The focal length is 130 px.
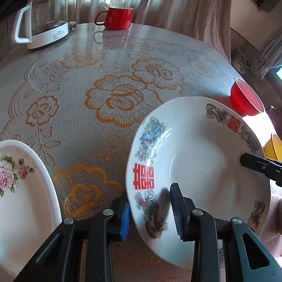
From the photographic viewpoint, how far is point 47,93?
16.3cm

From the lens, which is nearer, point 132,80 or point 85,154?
point 85,154

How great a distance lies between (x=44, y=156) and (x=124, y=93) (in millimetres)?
140

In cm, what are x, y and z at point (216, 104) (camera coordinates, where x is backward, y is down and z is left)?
(-14.8, -5.0, -9.6)

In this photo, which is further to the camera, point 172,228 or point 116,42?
point 116,42

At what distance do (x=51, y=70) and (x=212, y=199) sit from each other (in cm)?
33.4

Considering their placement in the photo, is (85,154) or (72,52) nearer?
(85,154)

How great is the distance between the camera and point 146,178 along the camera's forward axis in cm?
10.9

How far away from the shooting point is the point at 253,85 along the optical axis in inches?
62.56

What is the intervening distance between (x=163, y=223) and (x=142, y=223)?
0.074 ft

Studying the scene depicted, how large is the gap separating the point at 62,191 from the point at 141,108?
0.147 m

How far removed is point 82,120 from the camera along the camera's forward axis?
156 millimetres

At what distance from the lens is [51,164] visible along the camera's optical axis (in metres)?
0.123

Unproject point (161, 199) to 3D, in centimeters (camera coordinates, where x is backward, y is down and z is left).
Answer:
(-10.9, 5.2, -1.8)

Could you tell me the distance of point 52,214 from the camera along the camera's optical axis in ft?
0.272

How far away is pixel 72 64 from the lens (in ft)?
0.667

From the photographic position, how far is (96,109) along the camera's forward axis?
0.550 ft
